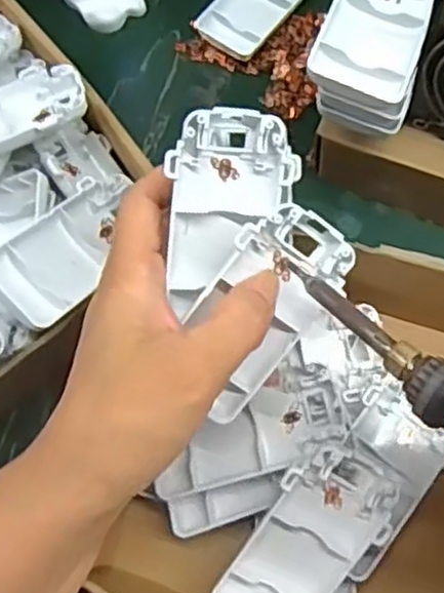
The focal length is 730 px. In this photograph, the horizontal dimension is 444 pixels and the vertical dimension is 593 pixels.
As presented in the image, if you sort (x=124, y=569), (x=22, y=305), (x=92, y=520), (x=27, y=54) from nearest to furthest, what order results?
1. (x=92, y=520)
2. (x=22, y=305)
3. (x=124, y=569)
4. (x=27, y=54)

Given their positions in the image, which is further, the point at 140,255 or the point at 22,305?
the point at 22,305

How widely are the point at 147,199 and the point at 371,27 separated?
0.429ft

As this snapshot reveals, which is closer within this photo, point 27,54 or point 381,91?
point 381,91

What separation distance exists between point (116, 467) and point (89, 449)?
0.040ft

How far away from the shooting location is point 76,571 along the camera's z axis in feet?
1.02

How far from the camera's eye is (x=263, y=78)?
18.22 inches

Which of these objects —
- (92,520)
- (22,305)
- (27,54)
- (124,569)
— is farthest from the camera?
(27,54)

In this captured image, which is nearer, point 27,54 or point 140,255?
point 140,255

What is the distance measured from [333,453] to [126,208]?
137 millimetres

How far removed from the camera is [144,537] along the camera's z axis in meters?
0.39

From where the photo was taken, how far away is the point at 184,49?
1.544ft

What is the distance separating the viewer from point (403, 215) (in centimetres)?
43.0

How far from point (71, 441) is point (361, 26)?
0.22 meters

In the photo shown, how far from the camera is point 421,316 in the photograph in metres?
0.39

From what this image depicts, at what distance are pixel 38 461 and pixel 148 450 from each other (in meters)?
0.04

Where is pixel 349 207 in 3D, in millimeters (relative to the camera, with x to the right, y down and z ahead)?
(78, -54, 440)

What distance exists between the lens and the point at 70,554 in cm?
30.0

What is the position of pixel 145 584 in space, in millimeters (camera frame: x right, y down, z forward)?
(-36, 137, 379)

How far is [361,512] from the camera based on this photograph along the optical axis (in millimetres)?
339

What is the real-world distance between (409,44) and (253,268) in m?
0.13

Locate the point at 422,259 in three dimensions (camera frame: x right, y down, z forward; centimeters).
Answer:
(9.8, -1.8, 35.2)

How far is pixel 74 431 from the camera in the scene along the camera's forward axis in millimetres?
283
